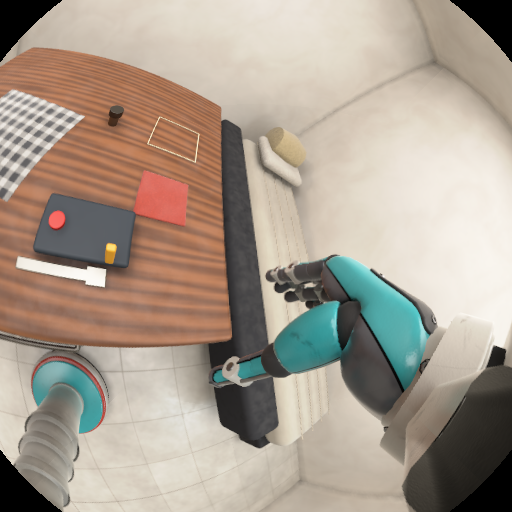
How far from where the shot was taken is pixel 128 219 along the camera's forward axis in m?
0.238

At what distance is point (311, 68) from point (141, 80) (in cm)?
154.7

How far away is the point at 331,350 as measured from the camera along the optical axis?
0.162 feet

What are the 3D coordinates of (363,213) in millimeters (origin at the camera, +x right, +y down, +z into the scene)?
(795, -314, 1256)

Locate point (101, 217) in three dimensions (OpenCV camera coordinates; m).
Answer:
(-0.217, -0.054, 0.207)

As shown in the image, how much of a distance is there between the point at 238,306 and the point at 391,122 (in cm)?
183.4

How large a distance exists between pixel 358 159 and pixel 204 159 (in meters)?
1.430

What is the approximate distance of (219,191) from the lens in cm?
42.9

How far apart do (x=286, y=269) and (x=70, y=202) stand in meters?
0.295

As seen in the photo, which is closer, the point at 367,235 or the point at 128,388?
the point at 128,388

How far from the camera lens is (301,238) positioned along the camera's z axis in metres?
1.468

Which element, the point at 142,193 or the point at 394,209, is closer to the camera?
the point at 142,193

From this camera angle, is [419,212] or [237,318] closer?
[237,318]

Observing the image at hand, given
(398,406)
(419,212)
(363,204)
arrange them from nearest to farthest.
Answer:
(398,406) → (419,212) → (363,204)

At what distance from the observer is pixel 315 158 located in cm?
163.2

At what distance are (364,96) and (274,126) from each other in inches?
40.52

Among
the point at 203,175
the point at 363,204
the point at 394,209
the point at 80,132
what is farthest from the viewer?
the point at 363,204

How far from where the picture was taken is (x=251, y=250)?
0.957 m

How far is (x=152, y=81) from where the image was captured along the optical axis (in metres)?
0.370

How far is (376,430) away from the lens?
0.800 m

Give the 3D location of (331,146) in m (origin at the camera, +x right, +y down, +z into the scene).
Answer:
(0.704, -1.022, 1.511)

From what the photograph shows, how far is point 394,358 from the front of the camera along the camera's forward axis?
0.106ft

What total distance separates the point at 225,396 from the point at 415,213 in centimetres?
154.9
